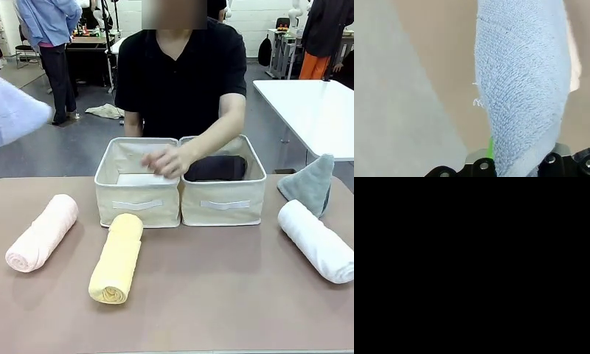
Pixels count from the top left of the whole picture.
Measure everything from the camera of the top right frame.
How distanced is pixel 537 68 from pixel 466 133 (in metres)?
0.54

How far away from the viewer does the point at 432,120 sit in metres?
1.69

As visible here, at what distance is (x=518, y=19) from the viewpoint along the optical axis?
0.13 m

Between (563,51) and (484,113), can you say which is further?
(484,113)

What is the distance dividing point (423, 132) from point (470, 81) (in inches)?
48.34

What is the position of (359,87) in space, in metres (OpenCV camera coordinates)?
(-0.830, 0.005, 1.799)

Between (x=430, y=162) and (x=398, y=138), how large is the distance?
0.958 ft

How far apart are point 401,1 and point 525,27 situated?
536mm

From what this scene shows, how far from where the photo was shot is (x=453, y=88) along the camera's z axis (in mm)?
618

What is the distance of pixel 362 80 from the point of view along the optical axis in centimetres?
177.5

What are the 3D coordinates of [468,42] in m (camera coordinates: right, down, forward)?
(-0.008, -0.102, 0.575)

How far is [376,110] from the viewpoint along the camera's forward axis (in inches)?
71.33

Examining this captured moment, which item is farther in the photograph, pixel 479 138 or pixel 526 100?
pixel 479 138

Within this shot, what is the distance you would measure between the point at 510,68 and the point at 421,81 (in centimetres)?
154.1

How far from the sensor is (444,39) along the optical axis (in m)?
0.59

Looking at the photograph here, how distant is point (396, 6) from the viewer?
600 millimetres

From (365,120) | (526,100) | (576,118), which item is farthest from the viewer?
(365,120)

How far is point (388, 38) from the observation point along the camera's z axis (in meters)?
1.61

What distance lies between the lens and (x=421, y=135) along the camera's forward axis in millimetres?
1752

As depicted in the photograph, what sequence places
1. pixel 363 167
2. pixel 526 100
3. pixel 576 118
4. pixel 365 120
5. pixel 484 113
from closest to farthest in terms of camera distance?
1. pixel 526 100
2. pixel 576 118
3. pixel 484 113
4. pixel 365 120
5. pixel 363 167

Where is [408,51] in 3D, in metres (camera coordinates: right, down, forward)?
(-0.399, -0.224, 1.595)

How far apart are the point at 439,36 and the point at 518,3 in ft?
1.54
